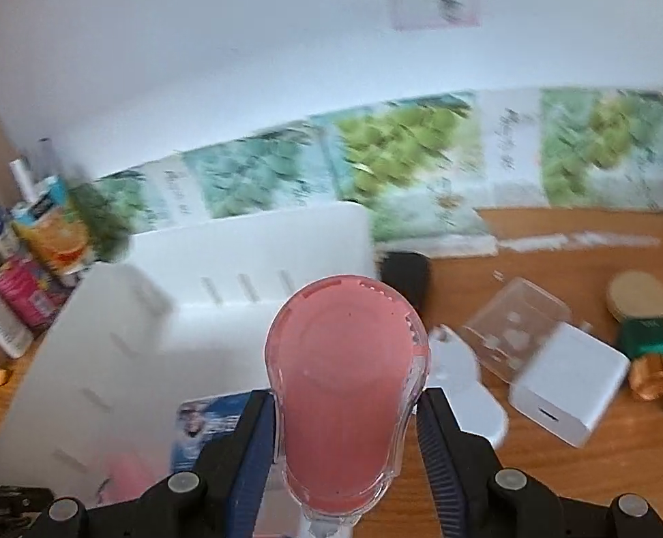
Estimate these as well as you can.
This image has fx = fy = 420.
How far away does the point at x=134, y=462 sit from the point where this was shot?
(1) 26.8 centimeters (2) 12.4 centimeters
1
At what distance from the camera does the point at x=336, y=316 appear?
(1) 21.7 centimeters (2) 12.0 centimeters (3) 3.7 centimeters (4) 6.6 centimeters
2
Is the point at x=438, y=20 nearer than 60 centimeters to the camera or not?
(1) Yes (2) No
1
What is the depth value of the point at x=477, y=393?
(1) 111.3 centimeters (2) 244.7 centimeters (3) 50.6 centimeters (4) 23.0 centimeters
4
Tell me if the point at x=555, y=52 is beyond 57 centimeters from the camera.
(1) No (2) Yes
1
